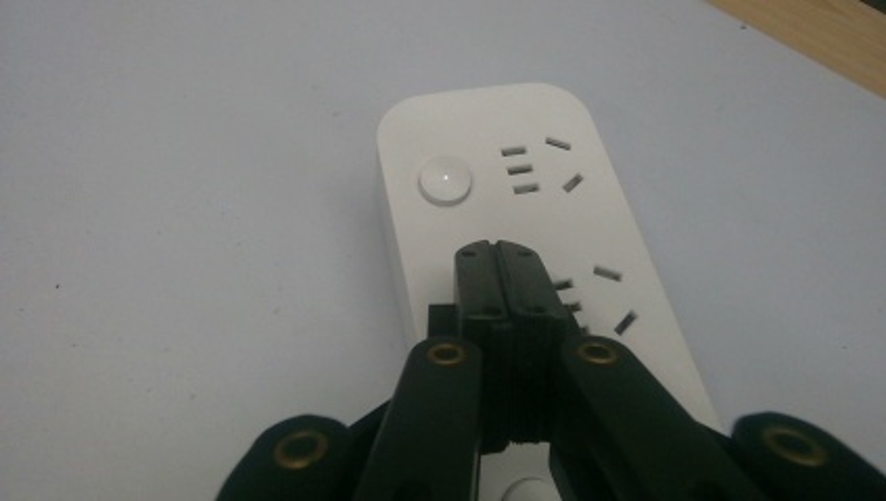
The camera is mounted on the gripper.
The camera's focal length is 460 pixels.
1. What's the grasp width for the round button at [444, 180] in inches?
0.6
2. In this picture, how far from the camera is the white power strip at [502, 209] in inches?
4.9
